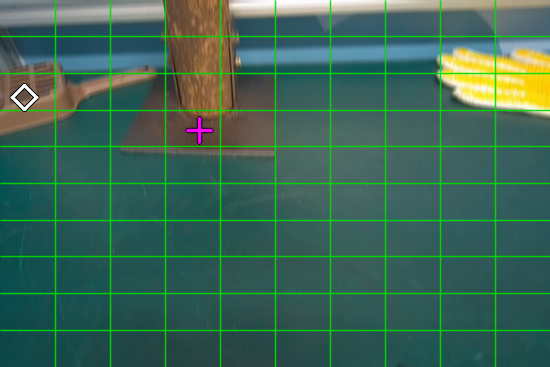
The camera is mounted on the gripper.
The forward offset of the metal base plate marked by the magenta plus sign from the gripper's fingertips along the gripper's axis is 217 millimetres.
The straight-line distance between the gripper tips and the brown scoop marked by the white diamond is 338 millimetres.
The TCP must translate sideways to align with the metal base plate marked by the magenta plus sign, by 37 millimetres to the left.
